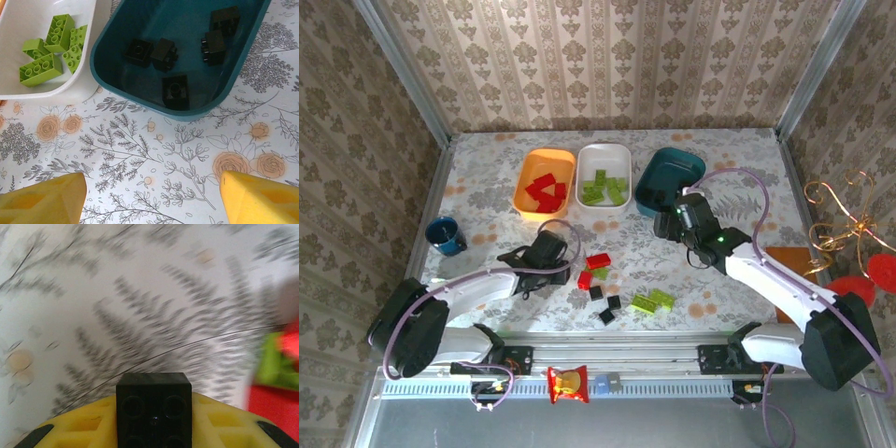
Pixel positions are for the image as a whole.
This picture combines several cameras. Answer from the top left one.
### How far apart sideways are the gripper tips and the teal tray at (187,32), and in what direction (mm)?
right 54 mm

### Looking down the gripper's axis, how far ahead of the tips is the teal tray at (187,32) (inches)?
9 in

